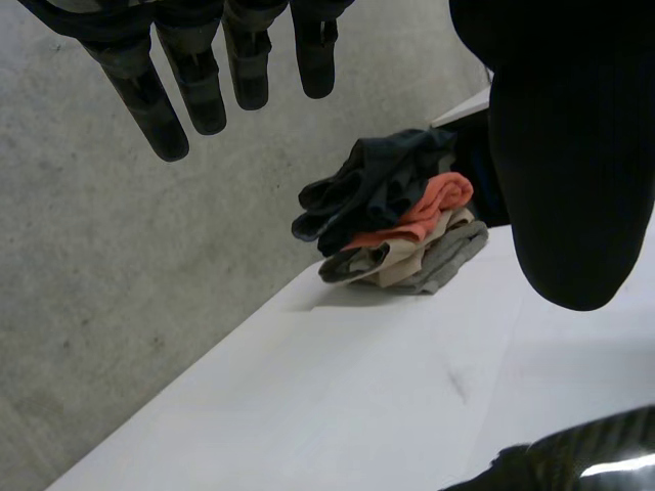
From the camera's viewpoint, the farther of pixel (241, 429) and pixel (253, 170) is pixel (253, 170).
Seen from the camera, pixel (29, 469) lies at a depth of 53 centimetres.
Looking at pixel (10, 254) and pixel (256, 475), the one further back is pixel (10, 254).
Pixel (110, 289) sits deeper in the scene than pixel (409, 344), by 14 centimetres.
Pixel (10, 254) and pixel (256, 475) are 45 centimetres apart.
